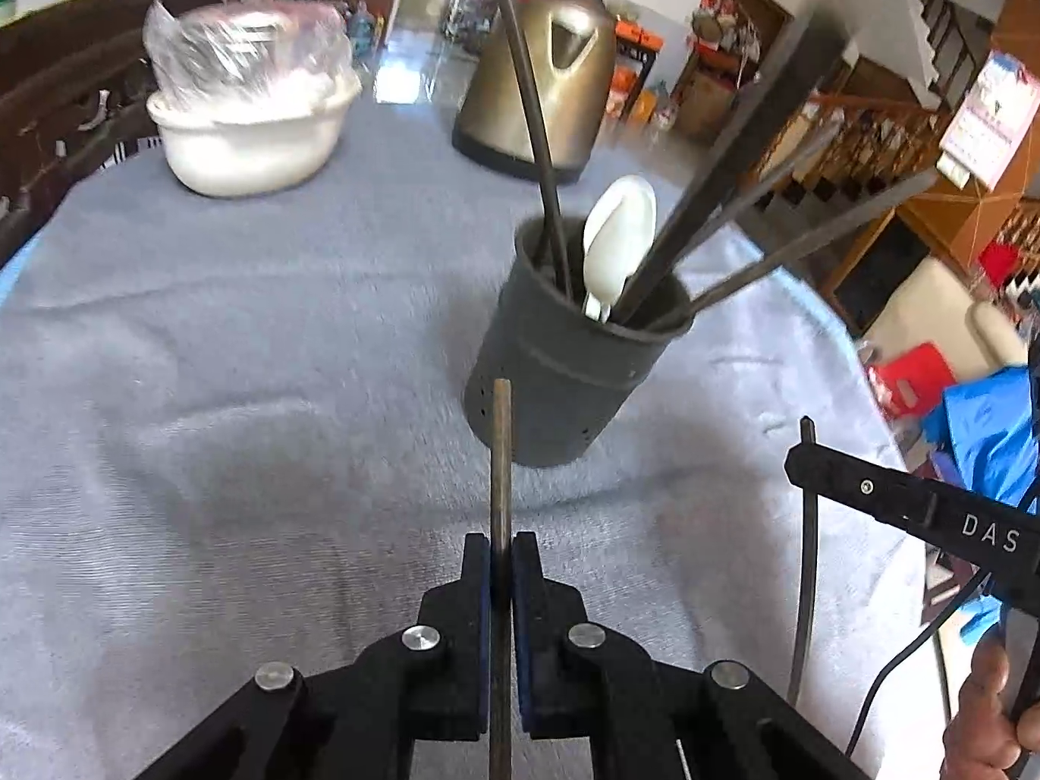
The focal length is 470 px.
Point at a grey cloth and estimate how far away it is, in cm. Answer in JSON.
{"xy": [217, 458], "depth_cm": 18.4}
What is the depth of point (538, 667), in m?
0.072
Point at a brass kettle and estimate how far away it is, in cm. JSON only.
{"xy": [491, 123], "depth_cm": 38.8}
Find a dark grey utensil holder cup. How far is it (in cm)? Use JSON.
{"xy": [570, 369], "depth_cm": 17.4}
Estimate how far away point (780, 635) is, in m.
0.213
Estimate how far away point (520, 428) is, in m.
0.209
